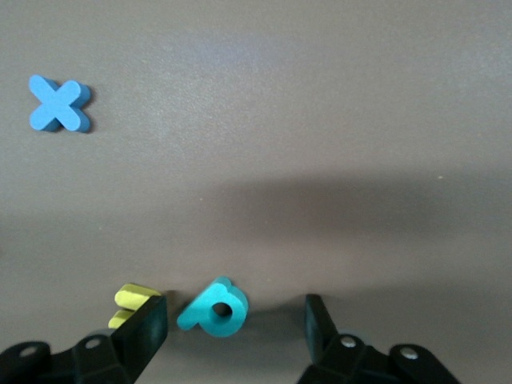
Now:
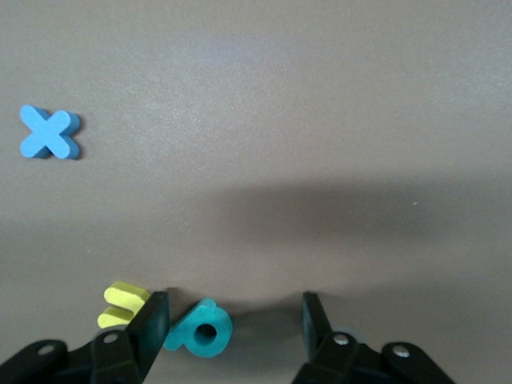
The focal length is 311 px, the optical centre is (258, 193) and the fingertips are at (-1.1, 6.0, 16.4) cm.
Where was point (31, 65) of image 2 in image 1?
[39, 33]
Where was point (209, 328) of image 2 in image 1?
[225, 307]
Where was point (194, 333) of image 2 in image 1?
[209, 311]
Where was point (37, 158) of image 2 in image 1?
[46, 131]
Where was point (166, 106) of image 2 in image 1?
[179, 76]
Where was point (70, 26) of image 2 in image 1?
out of view
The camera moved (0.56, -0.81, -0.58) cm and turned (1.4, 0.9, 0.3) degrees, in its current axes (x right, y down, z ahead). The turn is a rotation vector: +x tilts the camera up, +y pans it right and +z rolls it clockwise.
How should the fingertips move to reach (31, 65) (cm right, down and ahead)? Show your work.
Same point in image 1: (39, 33)
Lens distortion: small
With the camera's turn undone = (39, 33) rotated by (-1.4, -0.9, -0.3) degrees = (34, 42)
Disparity in y = 42 - 65 = -23 px
Pixels from centre = 42 - 193 = -151 px
Depth = (focal length * move down - pixels from centre * move ahead) / disparity = (311 * (-0.81) - (-151) * (-0.58)) / (-23) = (-251.91 - 87.58) / (-23) = -339.49 / (-23) = 14.8 cm
Right of the camera = (x - centre x) * depth / focal length = (31 - 258) * 14.8 / 311 = -10.8 cm
Down from the camera = (y - centre y) * depth / focal length = (65 - 193) * 14.8 / 311 = -6.1 cm
From the fingertips = (right, down, depth) - fingertips = (-10.8, -6.1, 14.8) - (-1.1, 6.0, 16.4) = (-9.7, -12.1, -1.6) cm
If I closed now, would that point be between the fingertips? no
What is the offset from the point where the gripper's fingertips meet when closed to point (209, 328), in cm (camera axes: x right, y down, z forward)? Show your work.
Same point in image 1: (225, 307)
Lens distortion: small
With the camera's turn undone = (225, 307) rotated by (-1.4, -0.9, -0.3) degrees = (220, 316)
Disparity in y = 316 - 328 = -12 px
Pixels from centre = 316 - 193 = 123 px
Depth = (focal length * move down - pixels from centre * move ahead) / disparity = (311 * (-0.81) - 123 * (-0.58)) / (-12) = (-251.91 - (-71.34)) / (-12) = -180.57 / (-12) = 15.0 cm
Right of the camera = (x - centre x) * depth / focal length = (209 - 258) * 15.0 / 311 = -2.4 cm
Down from the camera = (y - centre y) * depth / focal length = (328 - 193) * 15.0 / 311 = 6.5 cm
From the fingertips = (right, down, depth) - fingertips = (-2.4, 6.5, 15.0) - (-1.1, 6.0, 16.4) = (-1.3, 0.5, -1.4) cm
If I closed now, would that point be between the fingertips? yes
